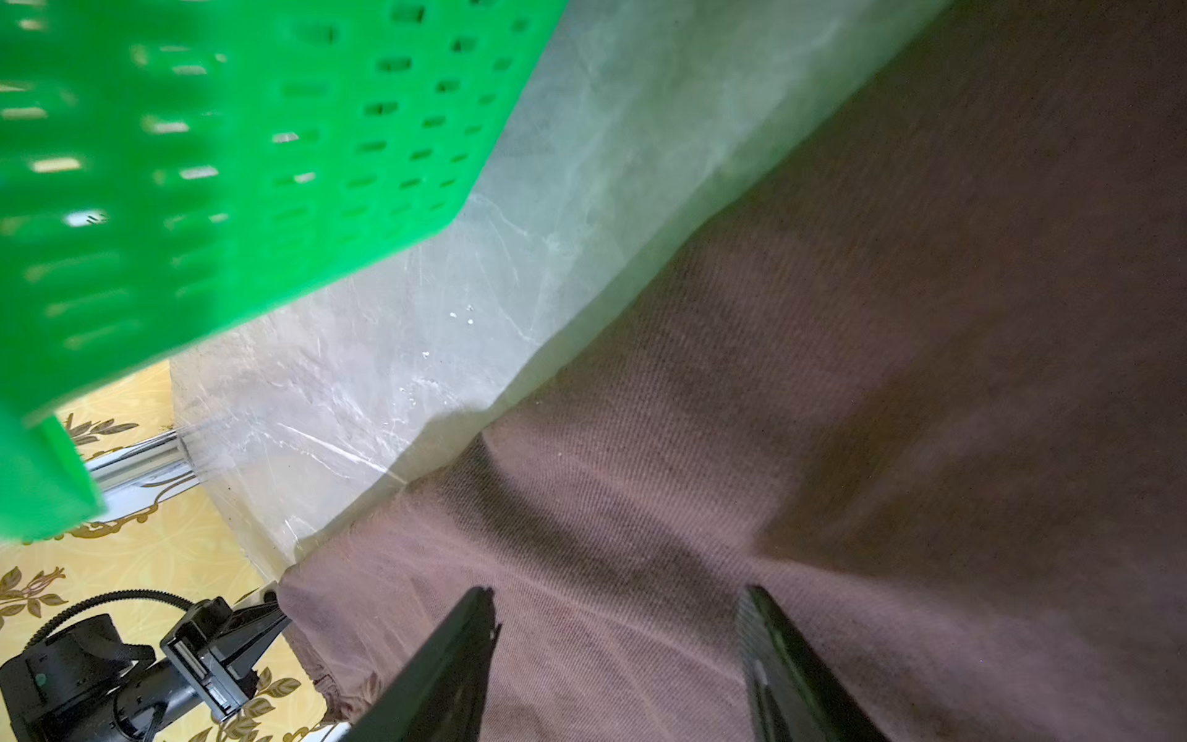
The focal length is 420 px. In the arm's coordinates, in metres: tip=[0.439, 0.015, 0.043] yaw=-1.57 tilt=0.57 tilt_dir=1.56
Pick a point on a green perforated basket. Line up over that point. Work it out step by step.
Green perforated basket: pixel (192, 161)
Where the gripper would land: (653, 527)
Gap right in the picture ≈ -0.041 m
Gap up in the picture ≈ 0.086 m
Picture right, in the arm's axes = (cos(yaw), sin(yaw)) = (cos(-1.57), sin(-1.57)) = (0.001, -1.000)
Picture up, in the arm's axes = (-sin(yaw), cos(yaw)) = (1.000, 0.001)
Move = gap right * picture right + gap up * picture up = -0.041 * (0.001, -1.000) + 0.086 * (1.000, 0.001) = (0.086, 0.041) m
Goal = tip + move = (0.439, 0.015) + (0.086, 0.041) = (0.525, 0.056) m
Length of the move = sqrt(0.086^2 + 0.041^2) = 0.095 m
Already lined up (within 0.02 m)? 0.095 >= 0.02, so no
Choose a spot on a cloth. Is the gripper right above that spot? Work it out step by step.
Cloth: pixel (835, 385)
Where the gripper would land: (653, 527)
Gap right in the picture ≈ 0.034 m
Gap up in the picture ≈ 0.050 m
Picture right, in the arm's axes = (cos(yaw), sin(yaw)) = (cos(-1.57), sin(-1.57)) = (0.001, -1.000)
Picture up, in the arm's axes = (-sin(yaw), cos(yaw)) = (1.000, 0.001)
Move = gap right * picture right + gap up * picture up = 0.034 * (0.001, -1.000) + 0.050 * (1.000, 0.001) = (0.050, -0.034) m
Goal = tip + move = (0.439, 0.015) + (0.050, -0.034) = (0.489, -0.019) m
Length of the move = sqrt(0.050^2 + (-0.034)^2) = 0.060 m
Lined up (within 0.02 m)? 0.060 >= 0.02, so no
